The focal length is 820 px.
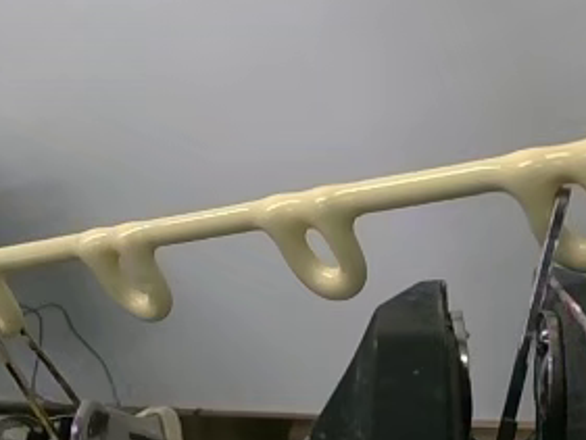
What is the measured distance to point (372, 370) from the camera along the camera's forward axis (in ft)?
0.249

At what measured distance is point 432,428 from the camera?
68mm

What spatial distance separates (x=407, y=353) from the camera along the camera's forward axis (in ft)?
0.251

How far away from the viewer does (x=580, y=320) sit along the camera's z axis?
0.079 meters
